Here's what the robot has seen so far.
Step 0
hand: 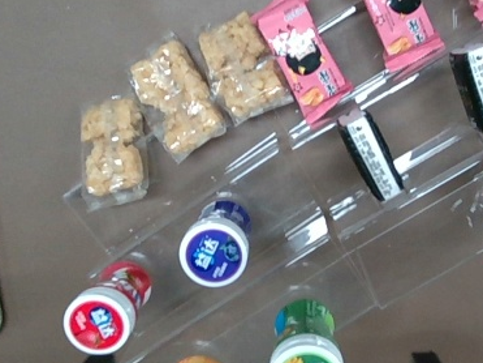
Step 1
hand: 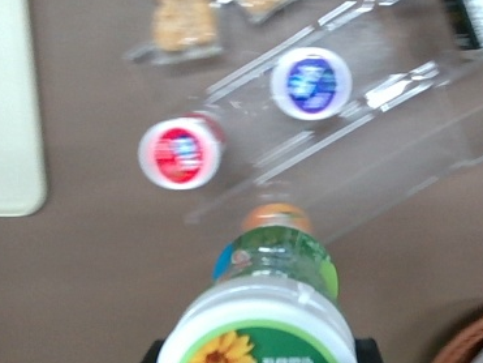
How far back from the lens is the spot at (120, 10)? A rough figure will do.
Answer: ~0.54 m
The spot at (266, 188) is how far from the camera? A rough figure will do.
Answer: ~0.57 m
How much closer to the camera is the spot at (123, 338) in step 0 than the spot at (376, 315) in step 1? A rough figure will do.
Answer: 0.16 m
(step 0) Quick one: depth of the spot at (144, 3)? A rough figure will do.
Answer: ~0.54 m
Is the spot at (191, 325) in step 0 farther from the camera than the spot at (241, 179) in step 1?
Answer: no
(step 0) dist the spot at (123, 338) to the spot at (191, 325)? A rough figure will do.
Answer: ~0.06 m
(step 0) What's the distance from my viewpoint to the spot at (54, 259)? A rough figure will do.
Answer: ~0.61 m
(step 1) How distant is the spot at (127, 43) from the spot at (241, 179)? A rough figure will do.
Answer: ~0.19 m
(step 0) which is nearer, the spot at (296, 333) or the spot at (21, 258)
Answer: the spot at (296, 333)
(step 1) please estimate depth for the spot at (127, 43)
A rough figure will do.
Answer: ~0.55 m
